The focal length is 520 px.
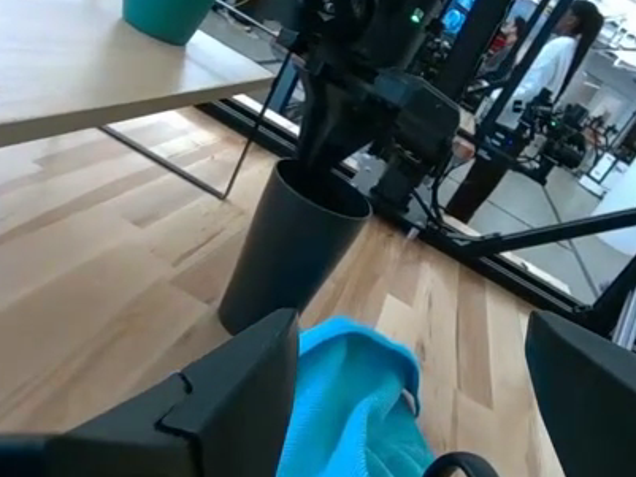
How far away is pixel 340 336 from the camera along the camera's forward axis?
1.115 feet

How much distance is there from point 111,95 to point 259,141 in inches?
19.78

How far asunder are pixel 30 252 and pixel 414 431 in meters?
0.31

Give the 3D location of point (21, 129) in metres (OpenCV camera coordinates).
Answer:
(-0.124, -0.046, 0.231)

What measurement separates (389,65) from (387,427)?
0.25 m

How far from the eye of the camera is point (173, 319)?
39.1 cm

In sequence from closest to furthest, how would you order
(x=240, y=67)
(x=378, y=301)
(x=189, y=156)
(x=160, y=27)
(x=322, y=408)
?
(x=322, y=408) < (x=160, y=27) < (x=240, y=67) < (x=378, y=301) < (x=189, y=156)

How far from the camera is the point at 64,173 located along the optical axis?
489 mm

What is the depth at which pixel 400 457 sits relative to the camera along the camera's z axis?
1.156 feet

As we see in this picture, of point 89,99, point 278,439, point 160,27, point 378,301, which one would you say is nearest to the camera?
point 278,439

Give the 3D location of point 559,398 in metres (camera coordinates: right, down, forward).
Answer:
(0.043, 0.028, 0.086)

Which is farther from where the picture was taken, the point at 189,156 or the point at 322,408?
the point at 189,156

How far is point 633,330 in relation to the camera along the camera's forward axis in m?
0.68

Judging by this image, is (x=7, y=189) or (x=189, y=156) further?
(x=189, y=156)

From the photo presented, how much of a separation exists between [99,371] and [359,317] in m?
0.25

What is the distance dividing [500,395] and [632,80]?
4.32 metres

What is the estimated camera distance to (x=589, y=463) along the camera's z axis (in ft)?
0.25

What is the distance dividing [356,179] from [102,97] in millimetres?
524

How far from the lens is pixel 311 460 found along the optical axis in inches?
11.65

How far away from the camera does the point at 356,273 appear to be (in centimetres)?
58.4

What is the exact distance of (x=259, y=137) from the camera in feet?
2.59

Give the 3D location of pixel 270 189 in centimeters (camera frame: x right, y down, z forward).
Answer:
(-3.2, -3.4, 36.6)

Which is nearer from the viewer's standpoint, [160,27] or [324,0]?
[324,0]
